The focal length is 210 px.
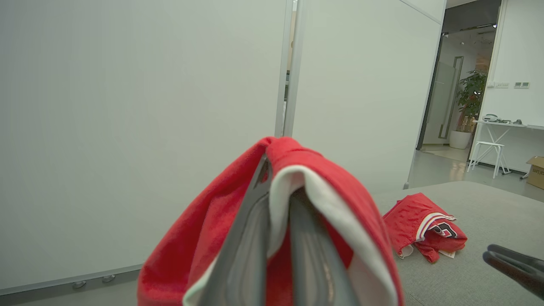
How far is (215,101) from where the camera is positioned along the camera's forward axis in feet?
2.33

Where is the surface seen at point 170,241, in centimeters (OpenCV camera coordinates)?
(-5.2, 4.8, 10.3)

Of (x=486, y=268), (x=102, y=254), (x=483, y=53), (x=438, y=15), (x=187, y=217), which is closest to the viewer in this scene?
(x=187, y=217)

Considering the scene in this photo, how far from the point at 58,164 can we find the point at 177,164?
1.026 feet

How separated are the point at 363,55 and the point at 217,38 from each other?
67.1 centimetres

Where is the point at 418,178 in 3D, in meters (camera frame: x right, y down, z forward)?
(1.792, 0.394, 2.518)

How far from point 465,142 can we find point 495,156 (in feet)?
4.40

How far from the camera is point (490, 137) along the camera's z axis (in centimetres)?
297.5

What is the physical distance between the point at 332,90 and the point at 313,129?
19.3 cm

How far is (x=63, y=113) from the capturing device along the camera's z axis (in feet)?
1.74

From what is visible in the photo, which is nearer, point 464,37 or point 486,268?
point 486,268

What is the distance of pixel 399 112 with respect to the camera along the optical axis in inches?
46.50

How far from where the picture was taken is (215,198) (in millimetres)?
101

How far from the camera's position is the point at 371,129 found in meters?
1.10

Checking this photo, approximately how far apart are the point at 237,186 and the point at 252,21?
0.75 meters

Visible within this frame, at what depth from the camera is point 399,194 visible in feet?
2.59

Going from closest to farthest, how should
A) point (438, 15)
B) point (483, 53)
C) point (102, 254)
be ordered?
point (102, 254) → point (438, 15) → point (483, 53)

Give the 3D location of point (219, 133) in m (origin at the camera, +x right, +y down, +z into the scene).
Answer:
(-0.189, -0.047, 0.743)

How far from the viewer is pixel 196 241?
0.10 meters

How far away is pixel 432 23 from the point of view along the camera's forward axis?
1.14m

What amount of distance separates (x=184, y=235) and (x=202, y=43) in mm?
684

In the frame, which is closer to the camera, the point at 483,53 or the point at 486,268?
the point at 486,268

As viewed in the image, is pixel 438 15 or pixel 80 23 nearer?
pixel 80 23
